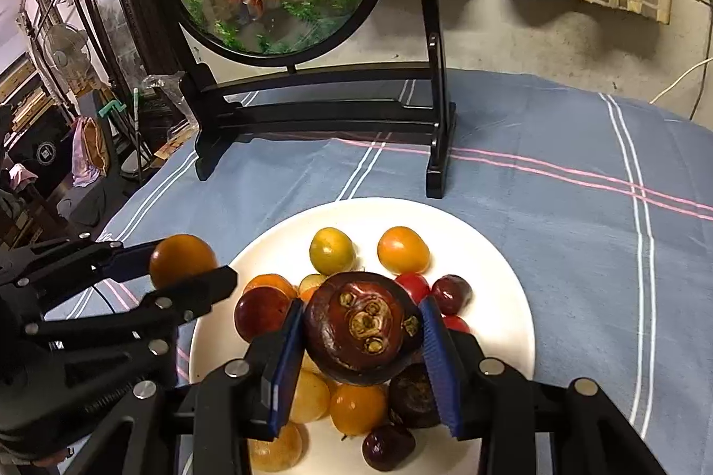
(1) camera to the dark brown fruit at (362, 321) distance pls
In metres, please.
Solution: 0.102 metres.
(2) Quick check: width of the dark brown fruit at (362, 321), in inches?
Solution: Around 1.5 inches, I'd say.
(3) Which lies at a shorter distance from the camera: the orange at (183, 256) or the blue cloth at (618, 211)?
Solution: I'd say the orange.
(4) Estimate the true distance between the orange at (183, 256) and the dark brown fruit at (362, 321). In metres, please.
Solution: 0.096 metres
